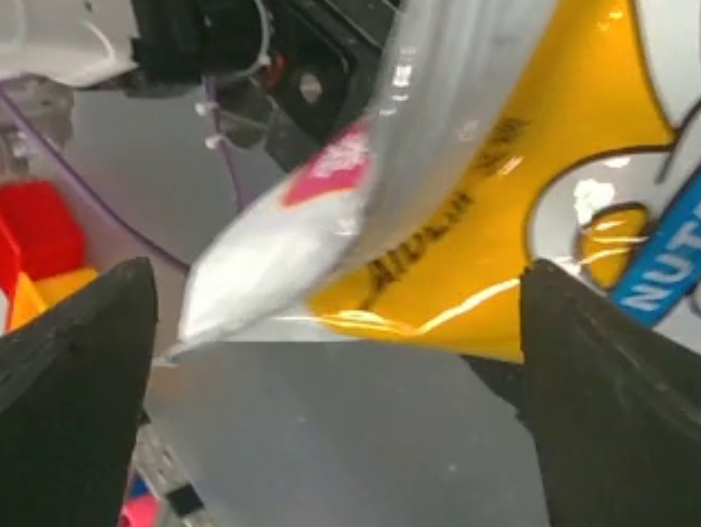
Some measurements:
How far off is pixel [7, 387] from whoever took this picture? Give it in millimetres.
91 millimetres.
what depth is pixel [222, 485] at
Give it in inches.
32.6 inches.
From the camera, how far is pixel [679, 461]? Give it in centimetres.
8.3 centimetres.
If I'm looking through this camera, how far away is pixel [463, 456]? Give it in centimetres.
57.3 centimetres.
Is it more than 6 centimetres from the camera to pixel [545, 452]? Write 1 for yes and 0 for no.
1
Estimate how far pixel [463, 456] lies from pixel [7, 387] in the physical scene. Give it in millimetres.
505 millimetres.
